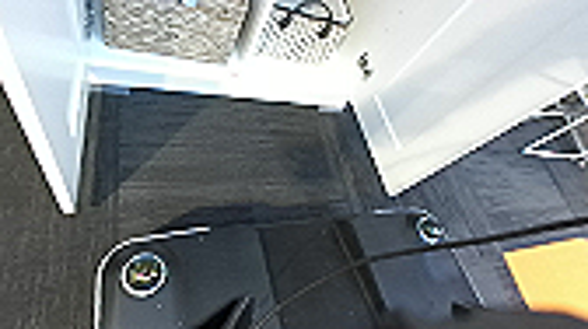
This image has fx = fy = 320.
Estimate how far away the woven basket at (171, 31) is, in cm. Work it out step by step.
Physical size ≈ 30.3 cm
Edges: (106, 31), (236, 31)
Apparent size = 236 - 106 = 130 px
Depth = focal length · physical size / apparent size = 320 · 30.3 / 130 = 74.6 cm
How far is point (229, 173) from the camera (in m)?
0.858
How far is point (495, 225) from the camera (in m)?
1.202
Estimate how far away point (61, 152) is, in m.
0.480
